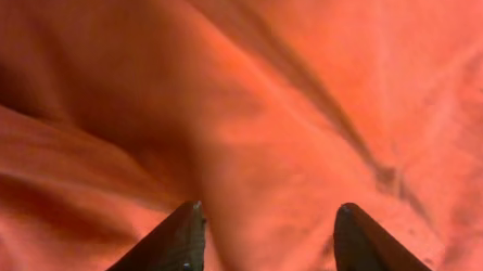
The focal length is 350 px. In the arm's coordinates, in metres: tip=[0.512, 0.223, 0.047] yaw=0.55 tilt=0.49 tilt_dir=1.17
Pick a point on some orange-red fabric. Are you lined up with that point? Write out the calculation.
Orange-red fabric: at (272, 57)
Spot straight below the gripper: (214, 157)
Offset right in the picture ≈ 0.026 m
Offset up in the picture ≈ 0.040 m
Picture right, in the arm's axes = (cos(yaw), sin(yaw)) = (cos(0.55), sin(0.55)) = (0.853, 0.523)
Picture up, in the arm's axes = (-sin(yaw), cos(yaw)) = (-0.523, 0.853)
Move = offset right × picture right + offset up × picture up = 0.026 × (0.853, 0.523) + 0.040 × (-0.523, 0.853) = (0.001, 0.048) m
Goal = tip + move = (0.512, 0.223) + (0.001, 0.048) = (0.513, 0.271) m
Length of the move = √(0.001² + 0.048²) = 0.048 m
Lined up (within 0.02 m)? 0.048 ≥ 0.02, so no
